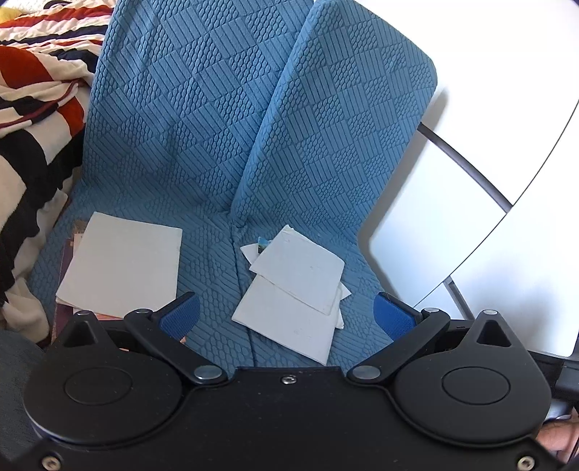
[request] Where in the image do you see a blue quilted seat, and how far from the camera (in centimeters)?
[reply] x=214, y=290, 43.2 cm
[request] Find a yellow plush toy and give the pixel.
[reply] I can't tell, because I don't see any yellow plush toy.
